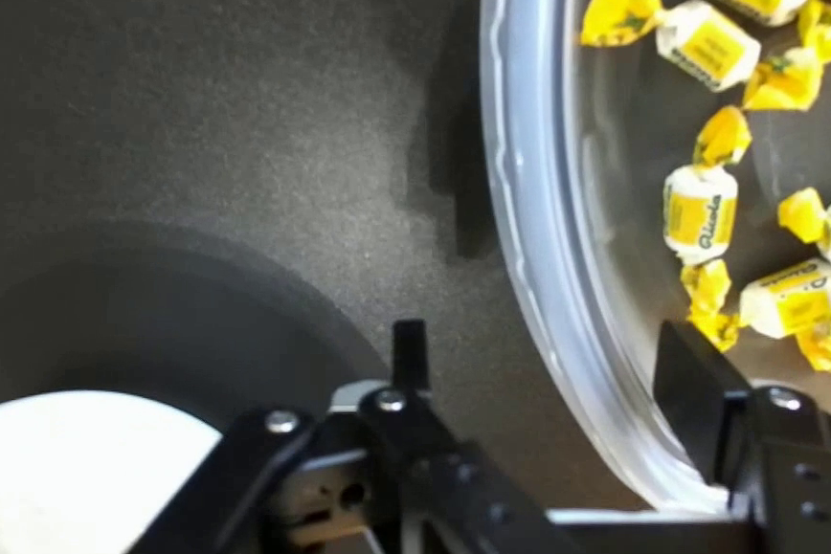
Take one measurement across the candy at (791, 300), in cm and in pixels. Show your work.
Actual size ≈ 1.7 cm
Opposite edges: (780, 271), (803, 330)
Size in pixels = √((803 − 780)² + (330 − 271)²) = 63 px
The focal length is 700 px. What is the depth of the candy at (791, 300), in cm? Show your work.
Depth = focal length × actual size ÷ size in pixels = 700 × 1.7 ÷ 63 = 18.9 cm
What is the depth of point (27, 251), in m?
0.22
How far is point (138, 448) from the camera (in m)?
0.22
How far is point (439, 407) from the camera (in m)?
0.23
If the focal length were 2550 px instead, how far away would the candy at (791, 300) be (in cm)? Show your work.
Depth = focal length × actual size ÷ size in pixels = 2550 × 1.7 ÷ 63 = 68.8 cm
